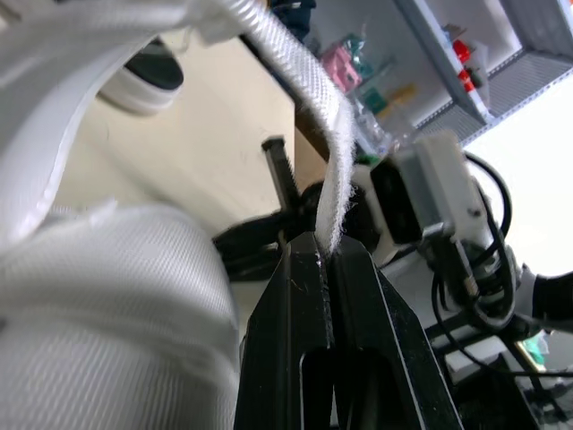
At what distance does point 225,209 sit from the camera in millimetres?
280

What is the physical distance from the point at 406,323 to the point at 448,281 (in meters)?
0.128

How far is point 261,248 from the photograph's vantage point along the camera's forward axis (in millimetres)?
187

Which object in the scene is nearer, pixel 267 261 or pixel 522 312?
pixel 267 261

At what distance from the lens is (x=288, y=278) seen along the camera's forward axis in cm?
6.9

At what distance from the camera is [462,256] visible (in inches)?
6.55

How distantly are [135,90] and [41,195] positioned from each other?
0.153 m

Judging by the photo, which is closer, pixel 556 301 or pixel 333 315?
pixel 333 315

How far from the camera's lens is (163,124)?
0.901 feet

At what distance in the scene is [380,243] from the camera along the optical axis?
19.1 cm

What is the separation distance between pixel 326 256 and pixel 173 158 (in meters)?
0.213

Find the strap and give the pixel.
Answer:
(337, 165)

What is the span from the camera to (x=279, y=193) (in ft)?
0.689

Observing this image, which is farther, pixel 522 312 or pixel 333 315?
pixel 522 312

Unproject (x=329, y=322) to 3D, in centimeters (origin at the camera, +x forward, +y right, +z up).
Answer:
(6.1, 0.7, -1.8)

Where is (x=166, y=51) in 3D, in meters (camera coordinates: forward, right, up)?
(0.284, -0.099, 0.133)

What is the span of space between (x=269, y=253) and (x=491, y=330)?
130mm

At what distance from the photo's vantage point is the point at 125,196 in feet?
0.653
